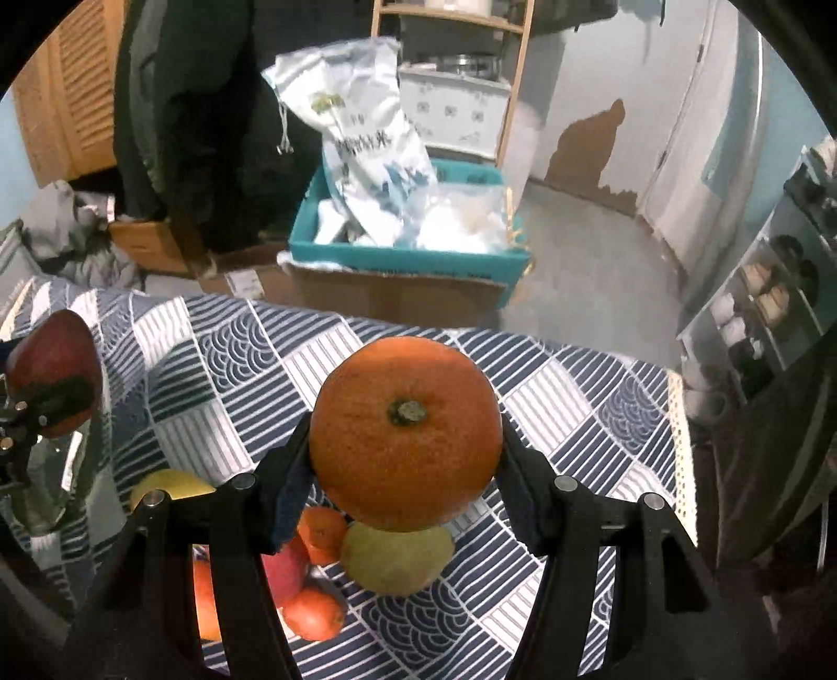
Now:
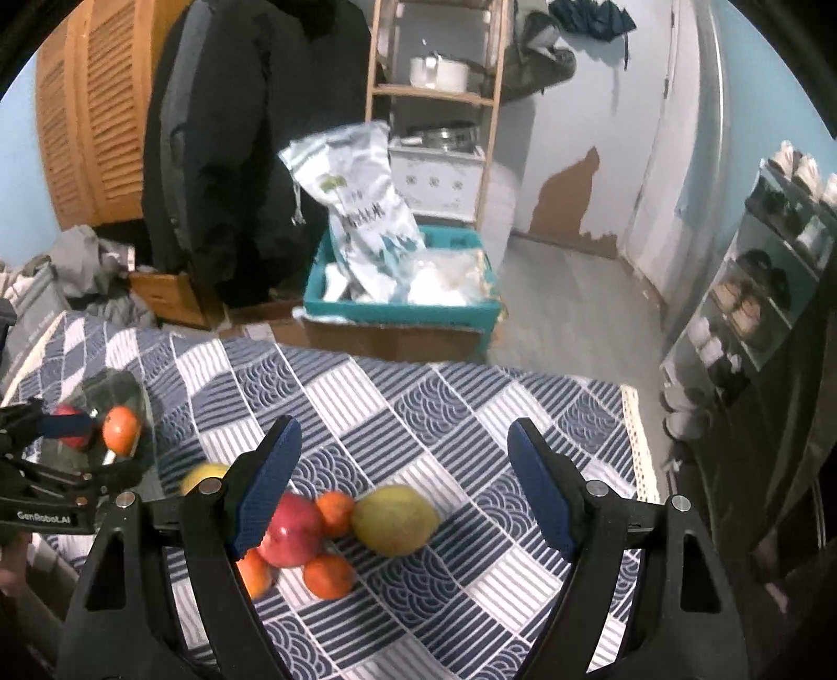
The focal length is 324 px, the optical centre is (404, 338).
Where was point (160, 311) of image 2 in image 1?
[143, 262]
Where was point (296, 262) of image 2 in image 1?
[285, 199]
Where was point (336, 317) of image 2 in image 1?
[329, 263]
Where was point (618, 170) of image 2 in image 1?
[644, 127]
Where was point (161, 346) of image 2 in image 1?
[121, 309]
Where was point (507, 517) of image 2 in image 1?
hidden
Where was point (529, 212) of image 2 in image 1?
[547, 158]
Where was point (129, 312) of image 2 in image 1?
[110, 266]
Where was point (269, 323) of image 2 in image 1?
[255, 269]
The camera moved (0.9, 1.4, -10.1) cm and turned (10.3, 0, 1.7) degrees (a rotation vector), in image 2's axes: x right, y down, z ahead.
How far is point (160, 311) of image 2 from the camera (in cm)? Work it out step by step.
Match in image 1: (143, 262)
Lens distortion: too large to triangulate
Depth by eye ≈ 89.1 cm
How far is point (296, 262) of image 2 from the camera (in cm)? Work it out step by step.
Match in image 1: (285, 199)
Lens distortion: too large to triangulate
Depth by eye ≈ 70.0 cm
